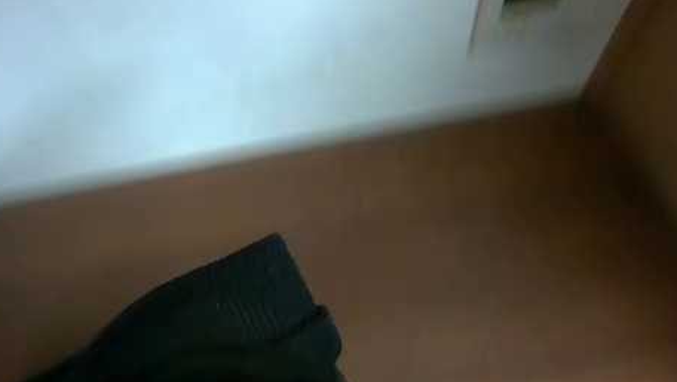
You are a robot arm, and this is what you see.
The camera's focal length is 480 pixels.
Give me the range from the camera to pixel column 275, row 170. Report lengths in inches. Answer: The depth of pixel column 275, row 170 is 30.4 inches.
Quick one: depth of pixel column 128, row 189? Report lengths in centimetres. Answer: Pixel column 128, row 189 is at a depth of 75.9 centimetres.
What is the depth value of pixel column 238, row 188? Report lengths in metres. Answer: Pixel column 238, row 188 has a depth from the camera of 0.754 metres.
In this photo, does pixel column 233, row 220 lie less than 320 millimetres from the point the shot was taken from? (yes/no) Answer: no
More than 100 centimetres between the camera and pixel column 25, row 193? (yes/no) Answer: no
